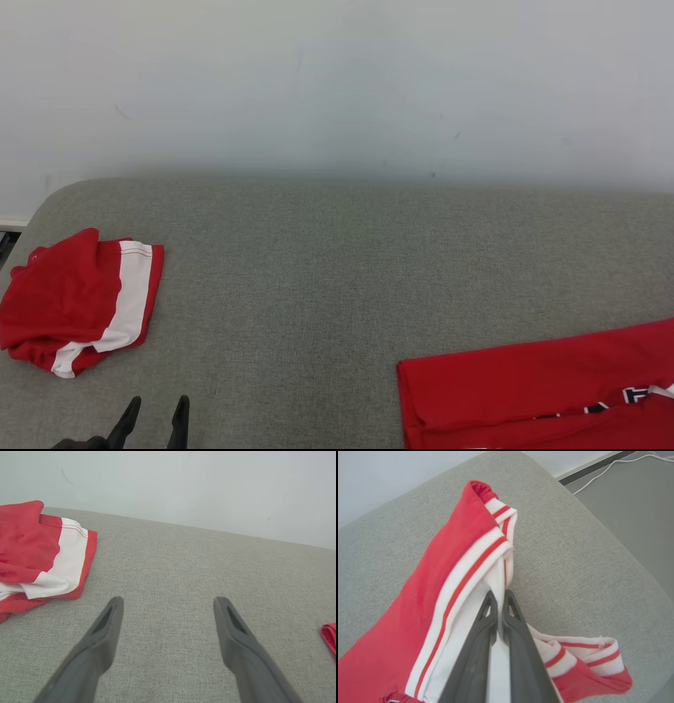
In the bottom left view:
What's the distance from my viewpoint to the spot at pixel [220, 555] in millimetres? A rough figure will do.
~376 millimeters
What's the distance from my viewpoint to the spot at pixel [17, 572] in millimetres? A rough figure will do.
~211 millimeters
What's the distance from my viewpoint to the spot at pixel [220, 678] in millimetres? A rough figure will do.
~213 millimeters
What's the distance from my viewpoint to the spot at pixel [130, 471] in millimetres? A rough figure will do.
~562 millimeters
